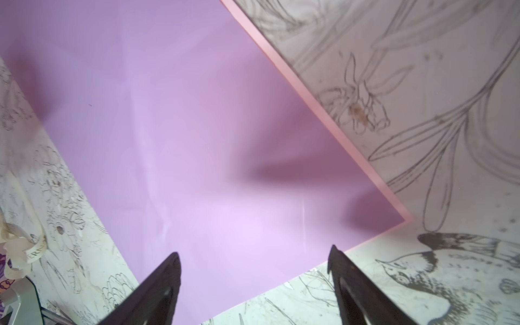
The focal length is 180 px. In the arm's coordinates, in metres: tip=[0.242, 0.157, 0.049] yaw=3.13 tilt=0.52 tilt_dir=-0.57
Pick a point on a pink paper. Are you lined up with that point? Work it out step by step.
Pink paper: pixel (214, 173)
Spot straight below the gripper: (278, 222)
Offset right in the image: about -0.053 m
Offset up in the image: about 0.028 m
Image right, in the arm's axes = (cos(yaw), sin(yaw)) = (cos(3.13), sin(3.13)) = (-1.000, 0.012)
Image up, in the arm's axes = (-sin(yaw), cos(yaw)) = (-0.012, -1.000)
Move = offset right * image right + offset up * image up = -0.053 * (-1.000, 0.012) + 0.028 * (-0.012, -1.000) = (0.053, -0.029) m
Target = tip + move = (0.242, 0.157) + (0.053, -0.029) = (0.295, 0.128) m
Length of the move = sqrt(0.053^2 + (-0.029)^2) = 0.060 m
Lined up (within 0.02 m)? 0.060 >= 0.02, so no
